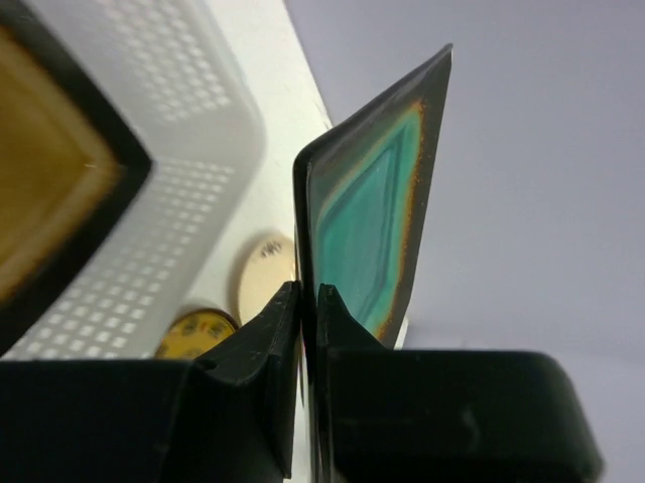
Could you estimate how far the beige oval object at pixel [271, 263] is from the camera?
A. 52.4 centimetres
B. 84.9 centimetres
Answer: A.
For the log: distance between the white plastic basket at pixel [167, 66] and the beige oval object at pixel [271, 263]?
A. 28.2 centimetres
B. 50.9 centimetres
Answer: A.
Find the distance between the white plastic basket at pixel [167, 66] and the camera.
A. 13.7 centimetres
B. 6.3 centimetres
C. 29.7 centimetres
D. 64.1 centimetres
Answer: C.
